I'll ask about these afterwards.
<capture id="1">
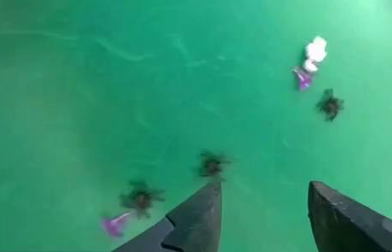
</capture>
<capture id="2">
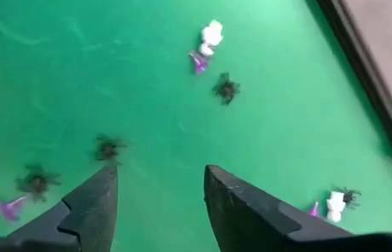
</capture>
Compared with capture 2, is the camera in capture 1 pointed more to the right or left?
Left.
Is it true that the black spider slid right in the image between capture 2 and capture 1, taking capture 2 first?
Yes.
